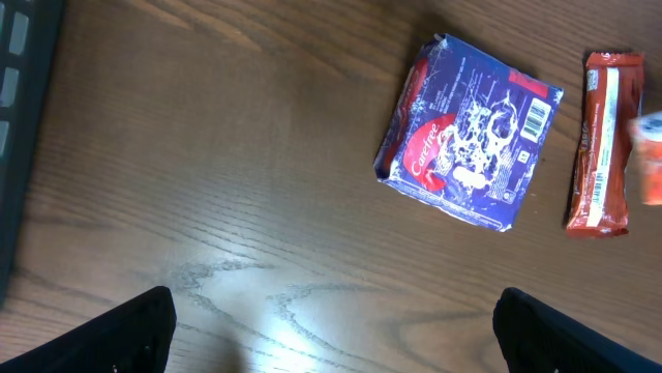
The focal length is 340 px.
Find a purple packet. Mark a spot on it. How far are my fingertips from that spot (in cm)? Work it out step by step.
Where the fingertips would meet: at (330, 306), depth ≈ 9.5 cm
Purple packet: at (458, 153), depth ≈ 25.7 cm
Forward = object depth - fingertip depth = 25.7 - 9.5 = 16.2 cm
Right of the fingertips ≈ 9.6 cm
Down from the fingertips ≈ -5.9 cm
Distance = √(forward² + right² + down²) = √(16.2² + 9.6² + (-5.9)²) = 19.7 cm
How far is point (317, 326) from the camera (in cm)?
32.4
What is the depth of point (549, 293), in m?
0.35
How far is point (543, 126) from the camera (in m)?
0.27
